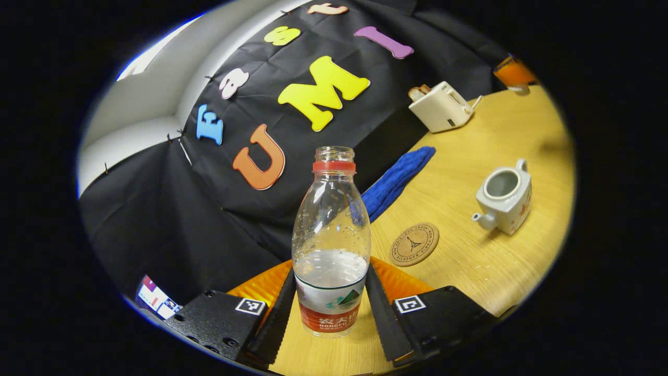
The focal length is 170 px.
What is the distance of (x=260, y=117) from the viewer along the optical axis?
0.67m

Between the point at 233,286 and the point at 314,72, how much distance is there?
1.14m

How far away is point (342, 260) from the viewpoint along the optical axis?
9.6 centimetres

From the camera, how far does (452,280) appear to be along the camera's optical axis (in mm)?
121

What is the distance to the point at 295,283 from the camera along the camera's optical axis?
107mm

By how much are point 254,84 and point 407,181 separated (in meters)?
0.86

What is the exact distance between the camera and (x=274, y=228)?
2.632ft

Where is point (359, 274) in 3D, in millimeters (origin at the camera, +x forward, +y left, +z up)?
(98, -17, -63)

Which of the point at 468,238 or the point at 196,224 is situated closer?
the point at 468,238

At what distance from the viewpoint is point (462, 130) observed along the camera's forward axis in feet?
1.24

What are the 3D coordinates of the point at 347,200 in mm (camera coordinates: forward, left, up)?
(101, -9, -6)

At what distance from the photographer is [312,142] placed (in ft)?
2.09

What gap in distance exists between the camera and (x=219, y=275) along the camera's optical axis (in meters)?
0.54

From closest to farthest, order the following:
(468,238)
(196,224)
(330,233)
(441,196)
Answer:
(330,233)
(468,238)
(441,196)
(196,224)

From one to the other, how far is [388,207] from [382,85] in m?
0.55

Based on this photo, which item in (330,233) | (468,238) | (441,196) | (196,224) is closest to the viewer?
(330,233)

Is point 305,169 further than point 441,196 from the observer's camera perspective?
Yes

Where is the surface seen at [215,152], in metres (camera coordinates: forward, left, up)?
(0.766, 0.677, 0.256)

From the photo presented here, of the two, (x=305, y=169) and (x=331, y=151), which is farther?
(x=305, y=169)

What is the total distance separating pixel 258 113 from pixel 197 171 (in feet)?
1.86

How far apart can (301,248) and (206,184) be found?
0.99 m

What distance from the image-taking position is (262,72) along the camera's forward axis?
57.9cm

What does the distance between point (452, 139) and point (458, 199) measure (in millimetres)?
304
